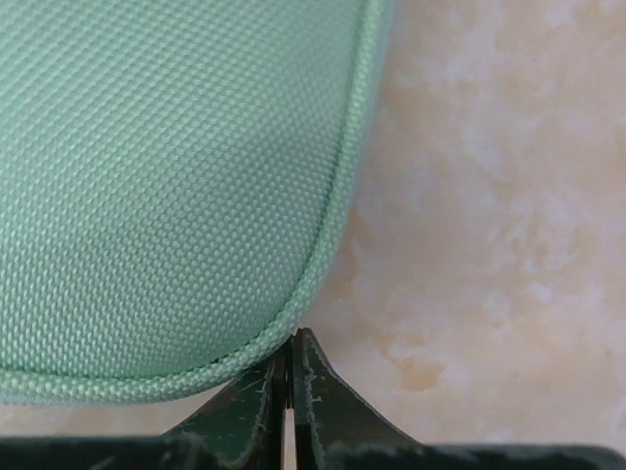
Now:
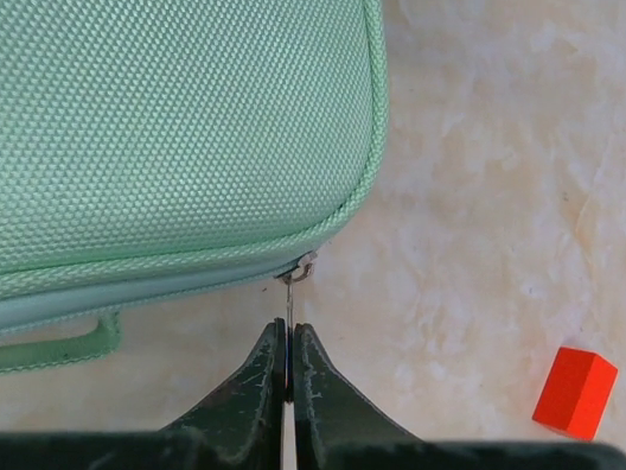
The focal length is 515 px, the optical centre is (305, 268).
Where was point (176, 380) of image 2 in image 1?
hidden
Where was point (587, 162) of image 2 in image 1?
out of view
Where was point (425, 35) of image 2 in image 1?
out of view
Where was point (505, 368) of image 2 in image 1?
out of view
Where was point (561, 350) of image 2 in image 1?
out of view
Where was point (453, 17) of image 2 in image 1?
out of view
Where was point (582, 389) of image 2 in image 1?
out of view
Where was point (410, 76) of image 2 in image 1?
out of view
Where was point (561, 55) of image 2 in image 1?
out of view
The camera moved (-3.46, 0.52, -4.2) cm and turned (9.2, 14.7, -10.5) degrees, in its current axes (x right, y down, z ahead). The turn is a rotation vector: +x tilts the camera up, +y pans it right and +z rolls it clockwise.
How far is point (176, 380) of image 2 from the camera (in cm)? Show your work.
In image 1: hidden, so can't triangulate
Estimated depth ≈ 21.9 cm
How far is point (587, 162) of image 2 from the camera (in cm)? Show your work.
In image 1: out of view, so can't triangulate
Estimated depth ≈ 32.9 cm
